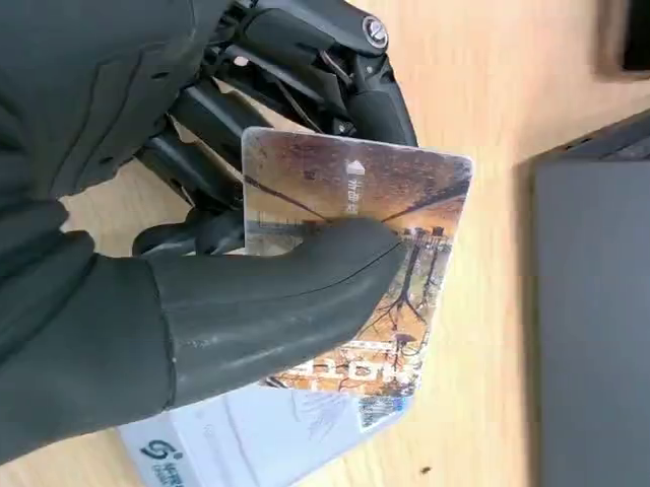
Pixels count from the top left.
camera range to the spot at pixel [574, 323] (centimetres) ... 25.6
sensor-to-spot at pixel [158, 458] distance (centimetres) ... 16.6
the spot at pixel [609, 431] depth estimate (centimetres) ... 26.3
the spot at pixel [592, 233] z distance from camera (centimetres) ... 23.2
